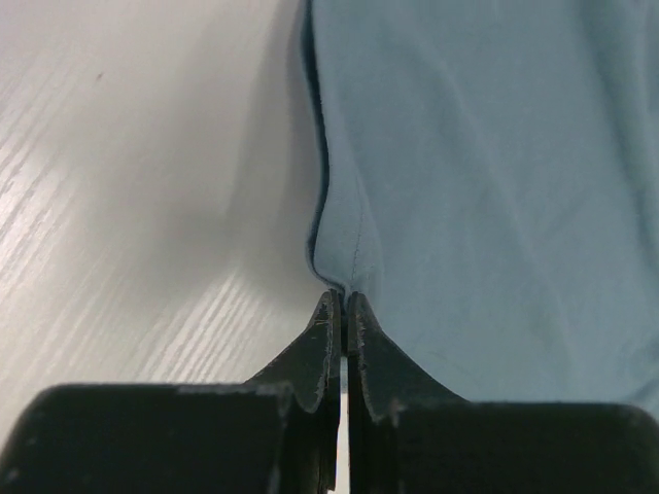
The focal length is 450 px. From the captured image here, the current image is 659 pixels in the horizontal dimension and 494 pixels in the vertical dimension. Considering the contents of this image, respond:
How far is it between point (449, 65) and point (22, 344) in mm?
217

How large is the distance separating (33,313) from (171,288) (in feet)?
0.150

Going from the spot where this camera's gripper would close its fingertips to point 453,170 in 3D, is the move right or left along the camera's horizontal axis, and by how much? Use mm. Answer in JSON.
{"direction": "right", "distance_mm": 60}

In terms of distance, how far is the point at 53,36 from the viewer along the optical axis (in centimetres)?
14.6

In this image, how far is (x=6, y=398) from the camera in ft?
0.516

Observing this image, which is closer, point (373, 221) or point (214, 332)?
point (214, 332)

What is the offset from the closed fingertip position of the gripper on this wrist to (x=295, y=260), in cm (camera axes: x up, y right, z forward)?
(1.3, -2.0, 5.0)

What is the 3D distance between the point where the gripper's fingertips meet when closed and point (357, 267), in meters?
0.065

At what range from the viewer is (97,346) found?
0.168m

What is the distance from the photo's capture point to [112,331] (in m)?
0.169

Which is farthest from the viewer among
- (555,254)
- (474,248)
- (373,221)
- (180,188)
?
(555,254)

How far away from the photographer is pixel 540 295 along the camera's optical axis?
277 millimetres

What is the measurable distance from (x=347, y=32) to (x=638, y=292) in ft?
0.988

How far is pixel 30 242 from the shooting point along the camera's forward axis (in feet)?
0.502

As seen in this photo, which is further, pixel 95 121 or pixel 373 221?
pixel 373 221

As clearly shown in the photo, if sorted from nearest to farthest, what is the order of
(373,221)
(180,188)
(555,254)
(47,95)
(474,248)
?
(47,95)
(180,188)
(373,221)
(474,248)
(555,254)

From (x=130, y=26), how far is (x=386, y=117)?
110mm

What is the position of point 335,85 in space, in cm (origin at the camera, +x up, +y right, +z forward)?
(7.0, 0.3, 19.3)

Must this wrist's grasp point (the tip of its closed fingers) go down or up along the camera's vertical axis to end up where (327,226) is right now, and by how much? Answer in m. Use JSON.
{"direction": "up", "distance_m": 0.028}

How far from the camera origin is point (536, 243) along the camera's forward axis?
272 mm

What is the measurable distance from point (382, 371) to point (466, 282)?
17.9 cm

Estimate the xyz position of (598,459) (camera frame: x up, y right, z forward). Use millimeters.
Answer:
(-15, 19, 30)

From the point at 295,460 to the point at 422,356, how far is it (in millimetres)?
219

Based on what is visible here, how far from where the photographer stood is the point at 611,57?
0.847ft

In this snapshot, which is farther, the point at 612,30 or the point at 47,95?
the point at 612,30

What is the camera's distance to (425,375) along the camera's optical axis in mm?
79

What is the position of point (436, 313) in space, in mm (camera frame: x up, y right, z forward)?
(-37, 59, 243)
